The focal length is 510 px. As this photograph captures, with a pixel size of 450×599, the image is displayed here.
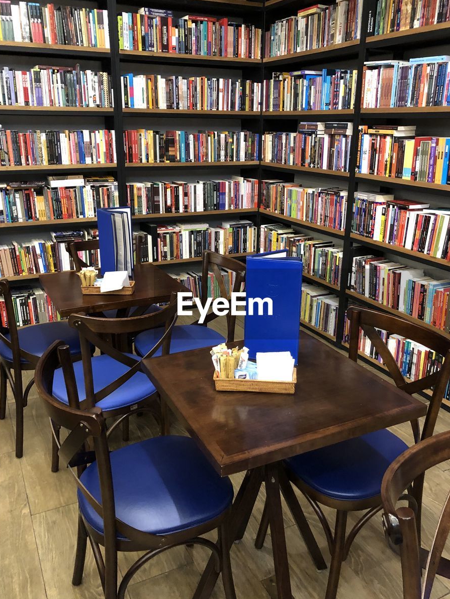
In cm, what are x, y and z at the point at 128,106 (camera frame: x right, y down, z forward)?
(-68, -136, 360)

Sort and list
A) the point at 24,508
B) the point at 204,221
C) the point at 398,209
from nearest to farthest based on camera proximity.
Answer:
the point at 24,508, the point at 398,209, the point at 204,221

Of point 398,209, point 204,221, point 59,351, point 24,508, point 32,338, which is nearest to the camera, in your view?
point 59,351

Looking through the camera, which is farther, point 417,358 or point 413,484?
point 417,358

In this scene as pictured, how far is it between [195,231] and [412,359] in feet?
6.44

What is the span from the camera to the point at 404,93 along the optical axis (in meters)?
2.75

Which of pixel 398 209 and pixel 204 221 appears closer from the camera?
pixel 398 209

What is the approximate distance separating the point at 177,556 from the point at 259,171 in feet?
10.2

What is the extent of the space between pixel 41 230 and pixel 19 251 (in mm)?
345

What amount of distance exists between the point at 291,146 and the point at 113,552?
315 centimetres

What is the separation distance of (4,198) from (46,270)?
563 mm

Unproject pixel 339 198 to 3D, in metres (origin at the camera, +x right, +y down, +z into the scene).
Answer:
(0.75, -0.66, 3.36)

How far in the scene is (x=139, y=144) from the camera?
3.72m

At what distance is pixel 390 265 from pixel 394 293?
0.63 feet

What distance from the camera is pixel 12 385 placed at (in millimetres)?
2394

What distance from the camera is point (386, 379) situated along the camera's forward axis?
3.07 metres

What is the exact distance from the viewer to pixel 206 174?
14.3 ft

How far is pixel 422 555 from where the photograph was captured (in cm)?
112

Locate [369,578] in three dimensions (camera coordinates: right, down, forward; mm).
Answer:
(489, 945, 1718)

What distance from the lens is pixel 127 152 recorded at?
3.69 metres

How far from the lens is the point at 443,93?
2.54m

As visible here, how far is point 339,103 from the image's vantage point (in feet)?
10.7
